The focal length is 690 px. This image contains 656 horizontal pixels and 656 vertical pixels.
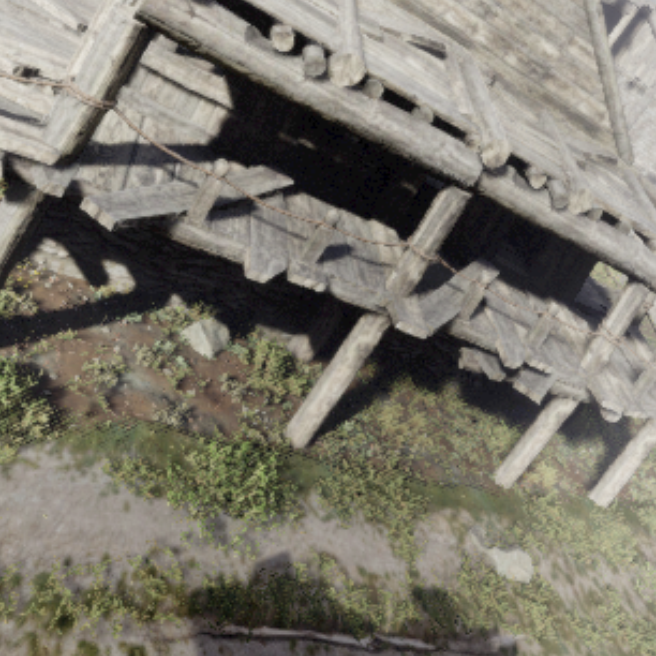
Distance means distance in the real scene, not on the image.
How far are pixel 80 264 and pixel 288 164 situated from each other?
348 cm

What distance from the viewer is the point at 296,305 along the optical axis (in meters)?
12.3

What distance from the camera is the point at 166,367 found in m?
11.0

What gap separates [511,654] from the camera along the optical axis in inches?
387

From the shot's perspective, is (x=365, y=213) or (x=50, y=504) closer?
(x=50, y=504)

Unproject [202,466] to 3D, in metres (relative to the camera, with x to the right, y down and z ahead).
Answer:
(-1.49, 1.69, 9.62)

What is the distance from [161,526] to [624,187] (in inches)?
354

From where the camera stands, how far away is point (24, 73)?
9.24 meters

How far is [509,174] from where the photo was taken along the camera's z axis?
368 inches

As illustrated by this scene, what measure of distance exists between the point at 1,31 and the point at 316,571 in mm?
8242

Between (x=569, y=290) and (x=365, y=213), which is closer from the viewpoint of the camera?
(x=365, y=213)

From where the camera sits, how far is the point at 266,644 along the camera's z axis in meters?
8.35

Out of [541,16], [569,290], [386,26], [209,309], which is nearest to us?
[386,26]

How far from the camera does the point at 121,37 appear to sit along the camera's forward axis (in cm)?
750

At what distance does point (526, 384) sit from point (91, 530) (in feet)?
20.5

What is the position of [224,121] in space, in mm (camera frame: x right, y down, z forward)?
(-1478, -3109, 10316)

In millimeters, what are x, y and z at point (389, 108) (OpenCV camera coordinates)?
(787, -2814, 8454)

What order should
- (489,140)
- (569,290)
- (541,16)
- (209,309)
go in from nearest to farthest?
(489,140) → (541,16) → (209,309) → (569,290)

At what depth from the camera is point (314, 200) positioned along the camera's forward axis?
10.9 metres

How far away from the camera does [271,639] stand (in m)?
8.41

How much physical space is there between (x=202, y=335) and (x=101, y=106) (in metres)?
4.52

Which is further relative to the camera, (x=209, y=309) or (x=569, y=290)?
(x=569, y=290)

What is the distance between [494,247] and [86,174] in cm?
718
